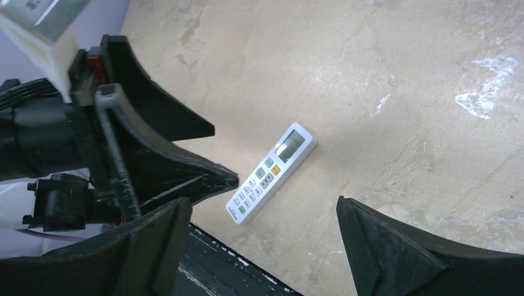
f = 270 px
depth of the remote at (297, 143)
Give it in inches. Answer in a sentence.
The remote at (297, 143) sits 12.5 in from the camera.

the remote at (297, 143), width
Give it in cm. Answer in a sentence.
The remote at (297, 143) has a width of 3.9 cm.

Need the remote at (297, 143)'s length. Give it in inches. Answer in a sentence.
Physically, the remote at (297, 143) is about 5.8 in in length.

